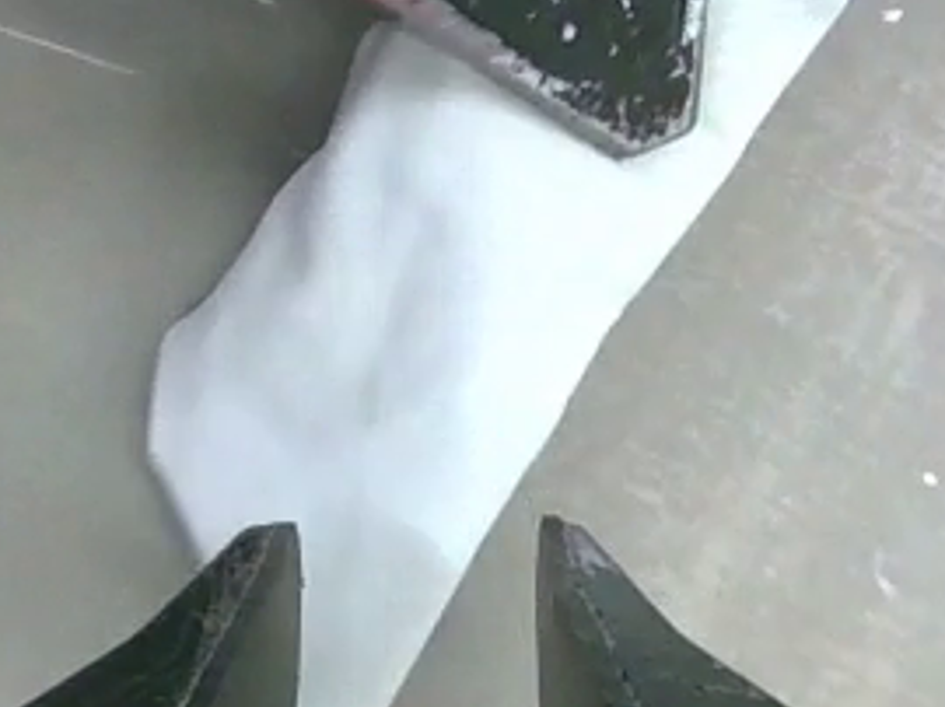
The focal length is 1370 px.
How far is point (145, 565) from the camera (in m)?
0.202
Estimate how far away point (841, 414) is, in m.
0.200
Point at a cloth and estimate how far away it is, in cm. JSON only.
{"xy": [372, 379], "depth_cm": 18.1}
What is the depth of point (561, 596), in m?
0.122
